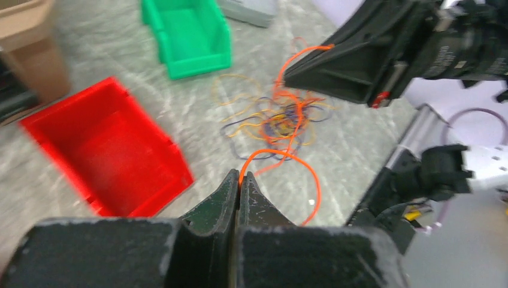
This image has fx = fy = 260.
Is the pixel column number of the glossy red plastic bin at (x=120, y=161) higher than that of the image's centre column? no
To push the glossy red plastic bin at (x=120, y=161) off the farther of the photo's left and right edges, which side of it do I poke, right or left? left
